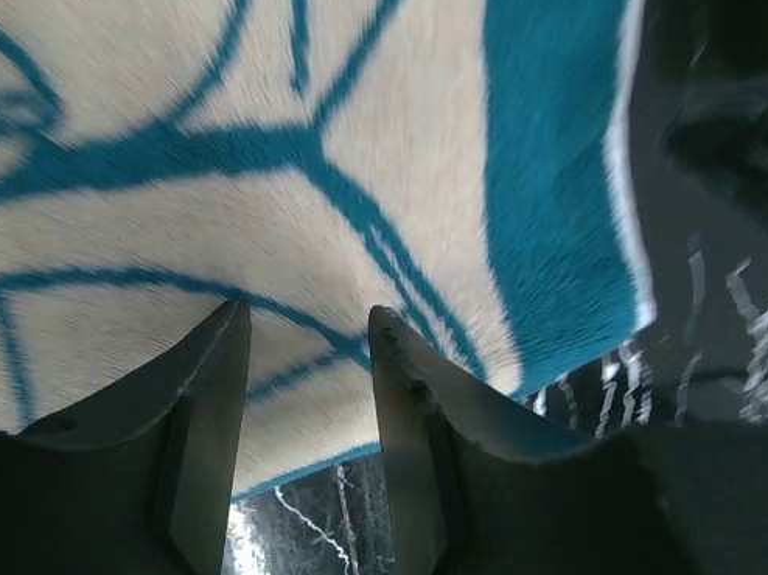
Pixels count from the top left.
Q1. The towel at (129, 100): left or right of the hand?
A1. left

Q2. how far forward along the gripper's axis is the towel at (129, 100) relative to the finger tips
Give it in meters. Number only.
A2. 0.017

